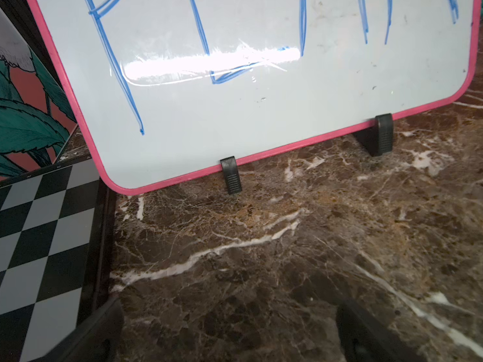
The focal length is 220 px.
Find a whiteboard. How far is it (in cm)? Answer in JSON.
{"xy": [196, 80], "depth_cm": 17.7}
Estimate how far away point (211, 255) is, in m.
0.175
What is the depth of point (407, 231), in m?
0.161
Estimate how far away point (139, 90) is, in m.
0.174
